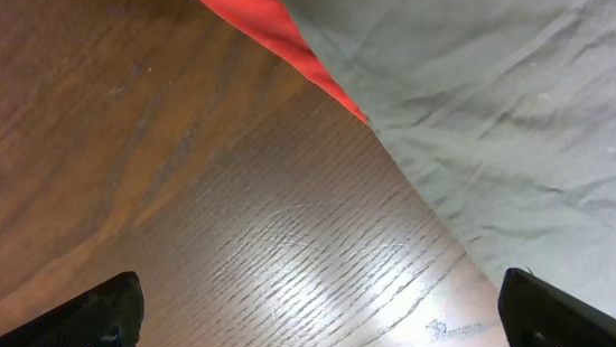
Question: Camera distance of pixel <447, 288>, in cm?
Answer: 24.2cm

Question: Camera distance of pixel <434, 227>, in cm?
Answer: 23.0cm

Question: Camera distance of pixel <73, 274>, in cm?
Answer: 22.8cm

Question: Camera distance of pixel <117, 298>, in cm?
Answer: 8.8cm

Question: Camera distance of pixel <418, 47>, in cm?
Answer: 18.6cm

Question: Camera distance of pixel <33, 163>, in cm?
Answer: 20.9cm

